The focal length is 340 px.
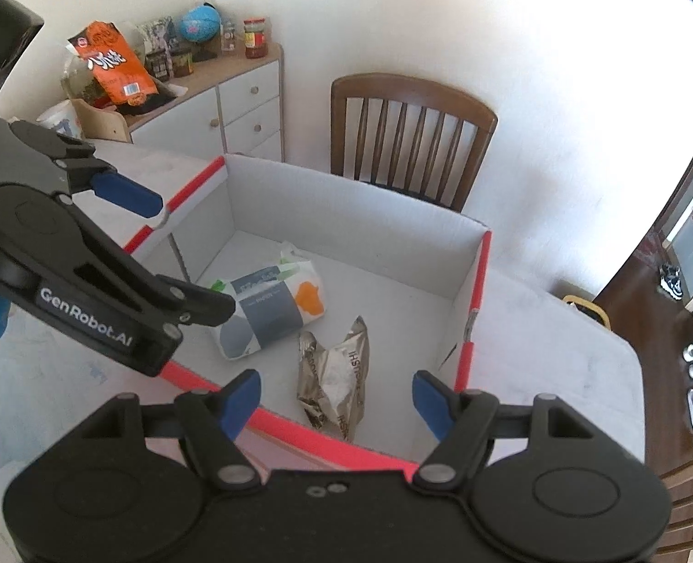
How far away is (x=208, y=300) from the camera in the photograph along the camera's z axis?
5.75 inches

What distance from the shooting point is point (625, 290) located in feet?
4.932

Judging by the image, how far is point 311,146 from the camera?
1.148m

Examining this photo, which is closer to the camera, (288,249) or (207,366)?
(207,366)

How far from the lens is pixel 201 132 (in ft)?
2.518

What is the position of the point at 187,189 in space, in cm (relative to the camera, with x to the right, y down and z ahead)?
(-15.0, -8.9, 29.1)

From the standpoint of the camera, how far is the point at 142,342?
0.091 metres

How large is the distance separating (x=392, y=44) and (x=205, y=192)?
0.784 meters

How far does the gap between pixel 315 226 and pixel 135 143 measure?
1.750 feet

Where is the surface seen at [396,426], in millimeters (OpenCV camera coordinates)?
(44, 124, 273)

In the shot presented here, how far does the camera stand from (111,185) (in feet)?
0.543

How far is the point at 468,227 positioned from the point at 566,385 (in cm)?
20.9

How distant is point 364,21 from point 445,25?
22.7cm

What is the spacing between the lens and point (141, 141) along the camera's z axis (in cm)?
59.8

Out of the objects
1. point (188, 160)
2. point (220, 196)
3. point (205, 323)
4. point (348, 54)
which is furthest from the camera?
point (348, 54)

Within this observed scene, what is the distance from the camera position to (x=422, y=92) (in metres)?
0.795

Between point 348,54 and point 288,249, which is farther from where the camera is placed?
point 348,54

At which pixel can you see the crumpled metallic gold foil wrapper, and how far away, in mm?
[337,377], 248 mm
